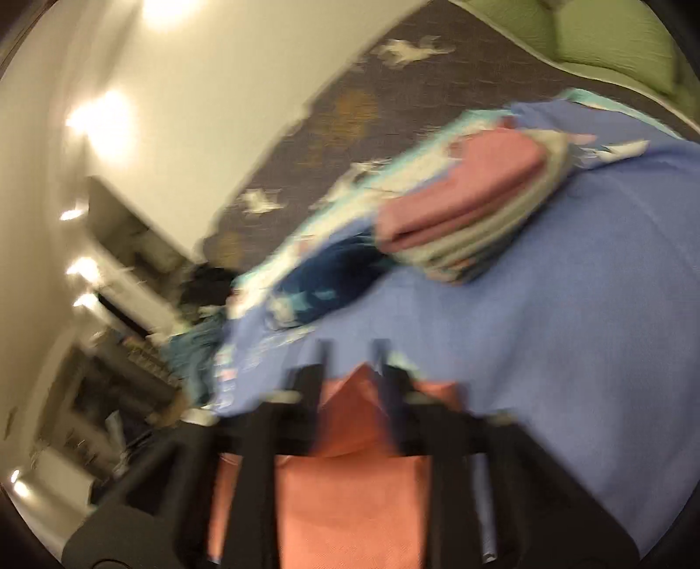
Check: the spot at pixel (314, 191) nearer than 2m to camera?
Yep.
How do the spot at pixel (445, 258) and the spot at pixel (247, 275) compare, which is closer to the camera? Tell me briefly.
the spot at pixel (445, 258)
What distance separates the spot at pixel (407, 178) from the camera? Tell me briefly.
0.670m from the camera.
